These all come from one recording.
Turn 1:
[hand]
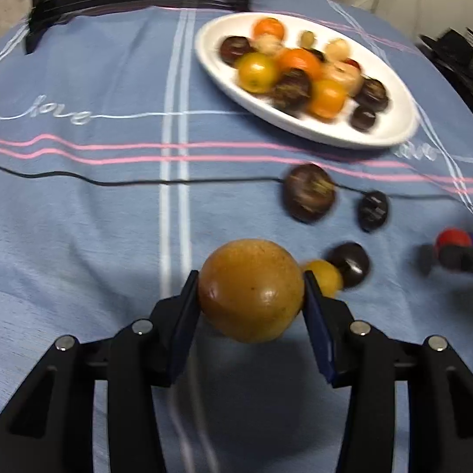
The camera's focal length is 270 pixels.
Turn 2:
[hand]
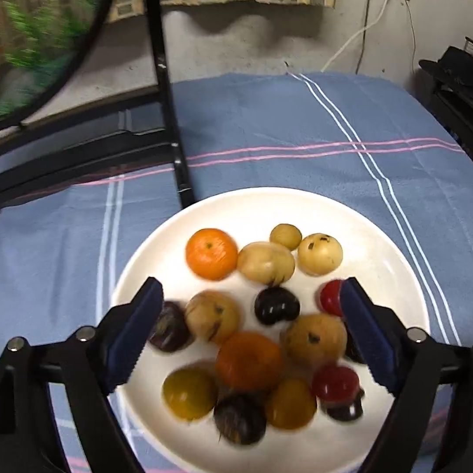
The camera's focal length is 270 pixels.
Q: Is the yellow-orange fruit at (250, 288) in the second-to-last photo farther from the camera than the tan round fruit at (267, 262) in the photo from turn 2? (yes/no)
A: no
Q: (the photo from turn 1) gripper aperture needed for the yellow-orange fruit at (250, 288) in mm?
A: about 42 mm
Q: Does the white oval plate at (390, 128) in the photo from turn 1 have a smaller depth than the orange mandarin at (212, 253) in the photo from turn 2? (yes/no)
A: no
